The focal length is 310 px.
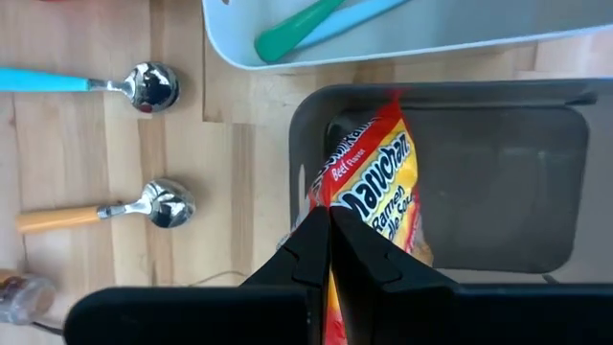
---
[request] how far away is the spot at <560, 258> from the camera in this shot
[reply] approximately 0.220m
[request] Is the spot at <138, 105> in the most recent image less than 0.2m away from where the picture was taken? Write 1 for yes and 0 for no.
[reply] 0
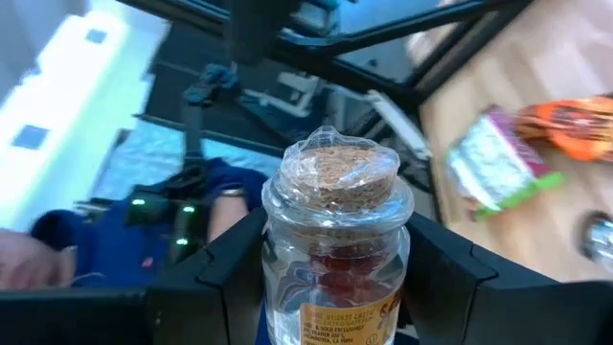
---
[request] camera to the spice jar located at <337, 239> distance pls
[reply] approximately 0.070m
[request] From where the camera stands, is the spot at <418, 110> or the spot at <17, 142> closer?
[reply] the spot at <418, 110>
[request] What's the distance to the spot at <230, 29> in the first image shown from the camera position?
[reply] approximately 0.170m
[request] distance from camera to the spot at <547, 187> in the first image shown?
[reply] approximately 0.216m
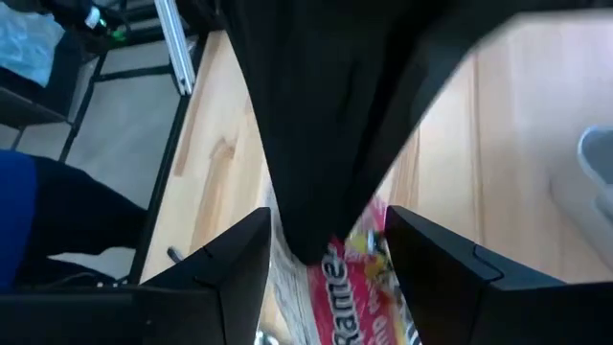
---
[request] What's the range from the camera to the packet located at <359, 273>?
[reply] approximately 0.089m
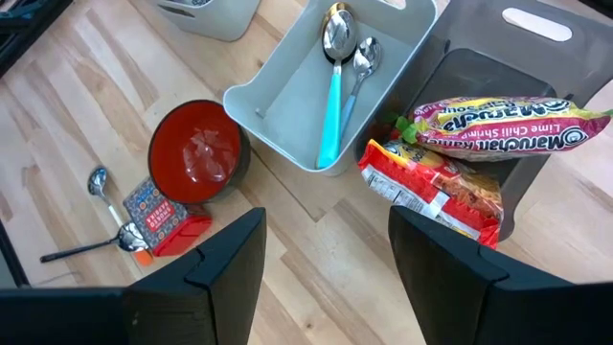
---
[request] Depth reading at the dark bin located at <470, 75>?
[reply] approximately 0.331m
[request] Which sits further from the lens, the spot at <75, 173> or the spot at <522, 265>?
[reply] the spot at <75, 173>
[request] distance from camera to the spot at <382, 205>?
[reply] approximately 0.332m
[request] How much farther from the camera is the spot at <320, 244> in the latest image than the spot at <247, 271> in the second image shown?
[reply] 0.267m
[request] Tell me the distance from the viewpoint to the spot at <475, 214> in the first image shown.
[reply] approximately 0.226m
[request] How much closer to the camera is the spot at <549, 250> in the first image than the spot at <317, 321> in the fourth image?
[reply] 0.106m
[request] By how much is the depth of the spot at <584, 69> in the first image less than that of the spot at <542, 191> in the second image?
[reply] 0.143m
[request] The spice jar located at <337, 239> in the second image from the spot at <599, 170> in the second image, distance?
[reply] approximately 0.364m
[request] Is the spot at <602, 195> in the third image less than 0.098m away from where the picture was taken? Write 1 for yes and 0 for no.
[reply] 0
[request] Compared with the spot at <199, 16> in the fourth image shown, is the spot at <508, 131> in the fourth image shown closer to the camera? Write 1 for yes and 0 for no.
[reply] 1
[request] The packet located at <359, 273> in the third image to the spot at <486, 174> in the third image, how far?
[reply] approximately 0.254m
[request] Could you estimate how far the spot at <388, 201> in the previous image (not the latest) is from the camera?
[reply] approximately 0.312m
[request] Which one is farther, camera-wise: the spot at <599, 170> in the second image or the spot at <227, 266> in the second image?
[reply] the spot at <599, 170> in the second image
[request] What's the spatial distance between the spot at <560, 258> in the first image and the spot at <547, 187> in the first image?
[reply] approximately 0.053m
